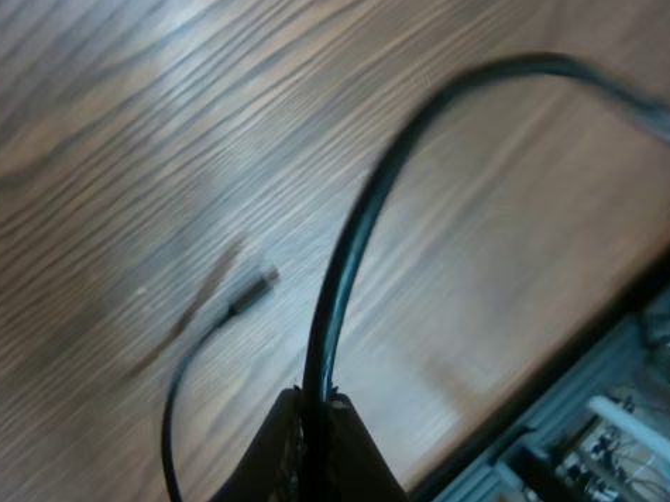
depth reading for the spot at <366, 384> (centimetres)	31.1
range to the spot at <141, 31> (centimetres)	18.0
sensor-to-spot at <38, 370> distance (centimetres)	21.2
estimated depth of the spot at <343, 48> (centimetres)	21.8
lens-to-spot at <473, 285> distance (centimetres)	31.9
